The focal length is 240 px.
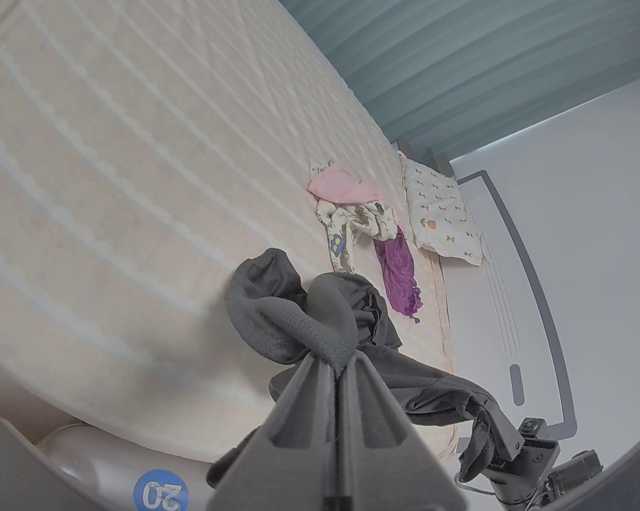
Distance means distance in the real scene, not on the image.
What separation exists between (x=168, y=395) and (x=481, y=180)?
1.694 metres

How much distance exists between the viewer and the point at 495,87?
1.127m

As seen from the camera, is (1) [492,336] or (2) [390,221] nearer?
(2) [390,221]

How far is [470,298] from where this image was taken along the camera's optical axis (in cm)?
99.2

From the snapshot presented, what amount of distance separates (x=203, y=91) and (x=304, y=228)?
0.324 metres

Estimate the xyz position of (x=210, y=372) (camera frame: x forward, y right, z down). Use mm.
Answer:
(266, -129, 140)

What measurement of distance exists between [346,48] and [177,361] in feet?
5.519

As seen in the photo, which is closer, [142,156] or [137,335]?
[137,335]

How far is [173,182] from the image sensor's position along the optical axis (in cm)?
29.1

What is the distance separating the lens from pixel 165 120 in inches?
11.54

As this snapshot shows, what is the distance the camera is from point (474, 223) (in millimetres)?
1140

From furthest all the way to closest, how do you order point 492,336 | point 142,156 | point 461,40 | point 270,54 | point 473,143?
point 473,143, point 461,40, point 492,336, point 270,54, point 142,156

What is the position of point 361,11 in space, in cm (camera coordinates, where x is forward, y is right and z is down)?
(96.6, 21.8, -138.5)

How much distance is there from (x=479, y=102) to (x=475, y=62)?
28.4cm

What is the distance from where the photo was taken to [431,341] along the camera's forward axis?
2.773ft

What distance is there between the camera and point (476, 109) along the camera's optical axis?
1.292m

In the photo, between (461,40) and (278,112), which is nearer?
(278,112)

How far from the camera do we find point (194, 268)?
0.290 metres

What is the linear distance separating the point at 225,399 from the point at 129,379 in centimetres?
11.5

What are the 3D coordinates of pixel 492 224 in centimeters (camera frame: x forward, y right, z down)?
(109.6, 90.4, -14.4)

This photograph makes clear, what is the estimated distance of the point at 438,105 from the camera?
52.82 inches

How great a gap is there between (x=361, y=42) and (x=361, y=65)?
143 millimetres

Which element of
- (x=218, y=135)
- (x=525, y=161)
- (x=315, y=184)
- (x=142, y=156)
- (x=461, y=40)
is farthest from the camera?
(x=525, y=161)
